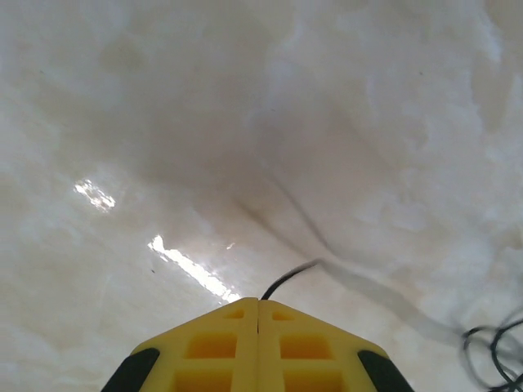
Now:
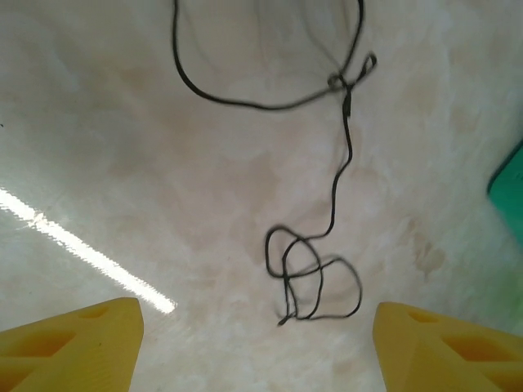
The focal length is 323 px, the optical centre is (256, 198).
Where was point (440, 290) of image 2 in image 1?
out of view
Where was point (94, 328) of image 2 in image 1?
on the gripper
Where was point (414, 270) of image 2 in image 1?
out of view
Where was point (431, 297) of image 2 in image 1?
out of view
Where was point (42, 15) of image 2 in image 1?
[183, 178]
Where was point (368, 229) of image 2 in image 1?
out of view
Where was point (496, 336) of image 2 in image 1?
on the gripper
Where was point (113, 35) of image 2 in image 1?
[241, 182]
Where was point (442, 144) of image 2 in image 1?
out of view
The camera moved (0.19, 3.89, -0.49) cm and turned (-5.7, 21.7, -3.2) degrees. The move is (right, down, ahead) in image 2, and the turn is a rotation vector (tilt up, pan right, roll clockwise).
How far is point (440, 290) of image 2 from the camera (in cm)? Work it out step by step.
Match in image 1: out of view, so can't triangulate
Depth by eye: about 28.6 cm
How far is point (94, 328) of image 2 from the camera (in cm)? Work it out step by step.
Match in image 1: it moves with the camera, so can't triangulate
Depth by eye: about 7.2 cm
